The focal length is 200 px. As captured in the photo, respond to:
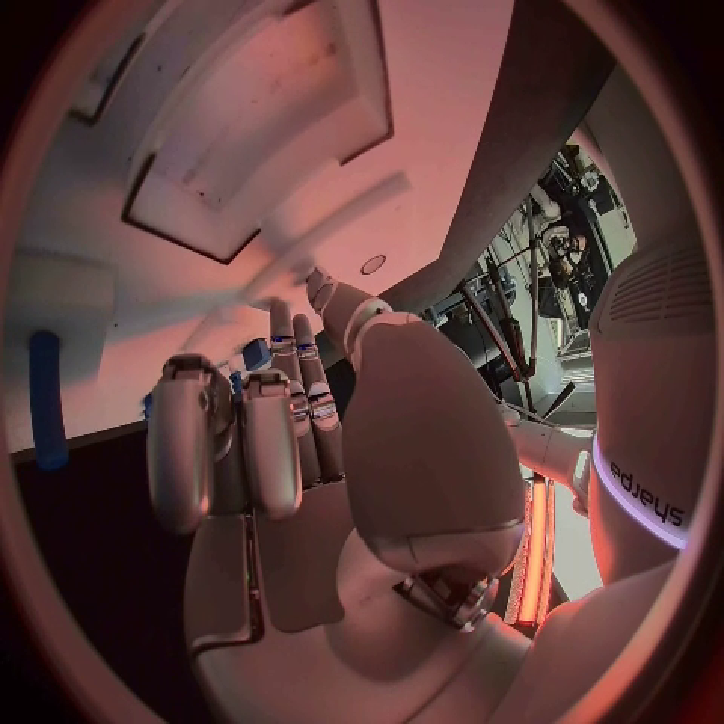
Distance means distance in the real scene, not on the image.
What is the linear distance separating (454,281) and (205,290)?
49.4cm

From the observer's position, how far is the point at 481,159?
0.328ft

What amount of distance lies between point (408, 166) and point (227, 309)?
0.411 ft

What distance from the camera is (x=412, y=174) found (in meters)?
0.090

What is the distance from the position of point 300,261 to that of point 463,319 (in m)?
1.554

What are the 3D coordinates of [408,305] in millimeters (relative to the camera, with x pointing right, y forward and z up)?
(115, 441, 99)

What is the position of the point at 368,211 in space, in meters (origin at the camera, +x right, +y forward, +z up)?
(0.007, 0.097, 0.064)

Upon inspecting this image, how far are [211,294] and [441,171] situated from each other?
146 mm

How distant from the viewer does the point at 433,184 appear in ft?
0.346

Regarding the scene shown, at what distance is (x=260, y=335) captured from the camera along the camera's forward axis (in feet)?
0.541

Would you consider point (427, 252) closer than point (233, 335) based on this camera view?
No

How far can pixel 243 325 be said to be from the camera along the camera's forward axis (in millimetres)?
137

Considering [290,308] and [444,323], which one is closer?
[290,308]

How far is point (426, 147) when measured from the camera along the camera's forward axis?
7.6 cm

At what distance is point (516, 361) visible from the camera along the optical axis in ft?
1.950

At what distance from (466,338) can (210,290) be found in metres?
1.565

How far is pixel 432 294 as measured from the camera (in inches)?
18.46

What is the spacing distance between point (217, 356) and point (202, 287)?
0.084 meters

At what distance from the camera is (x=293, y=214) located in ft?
0.268

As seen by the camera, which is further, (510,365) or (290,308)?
(510,365)

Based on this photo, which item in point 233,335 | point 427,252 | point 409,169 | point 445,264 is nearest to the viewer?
point 409,169

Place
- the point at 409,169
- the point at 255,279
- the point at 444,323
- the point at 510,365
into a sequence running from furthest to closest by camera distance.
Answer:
the point at 444,323 → the point at 510,365 → the point at 255,279 → the point at 409,169

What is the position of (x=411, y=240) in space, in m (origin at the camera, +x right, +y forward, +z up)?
(0.047, 0.159, 0.083)
